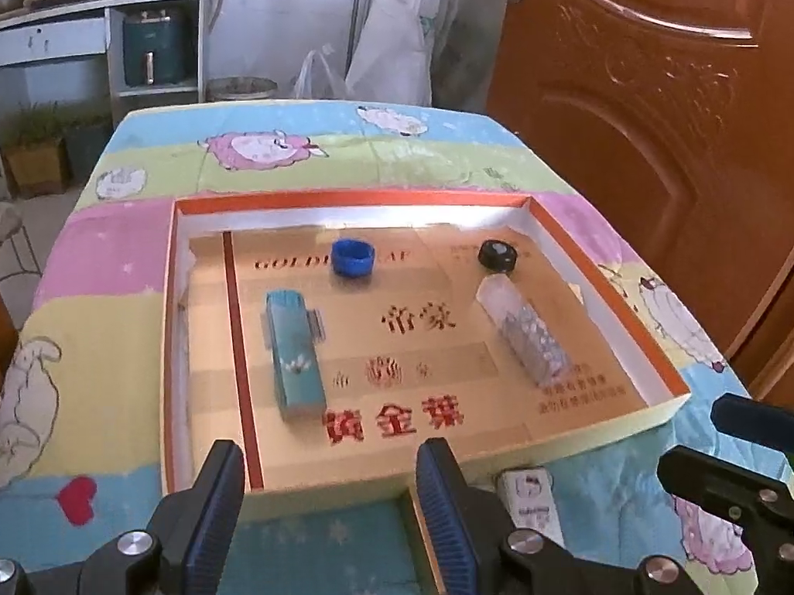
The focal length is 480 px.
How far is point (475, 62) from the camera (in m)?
1.421
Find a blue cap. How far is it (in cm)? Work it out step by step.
Pixel: (352, 255)
Opposite edges: (329, 256), (375, 262)
Size in pixels = sqrt((375 - 329)^2 + (262 - 256)^2) = 46 px
Real size: about 3.1 cm
Depth = focal length * real size / size in pixels = 480 * 3.1 / 46 = 32.3 cm
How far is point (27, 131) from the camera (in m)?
1.504
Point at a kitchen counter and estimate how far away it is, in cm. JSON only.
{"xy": [68, 11], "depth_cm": 110.6}
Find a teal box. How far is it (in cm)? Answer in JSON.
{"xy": [292, 357], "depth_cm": 24.9}
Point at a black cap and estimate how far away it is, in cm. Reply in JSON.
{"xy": [497, 255], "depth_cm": 34.0}
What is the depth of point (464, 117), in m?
0.646
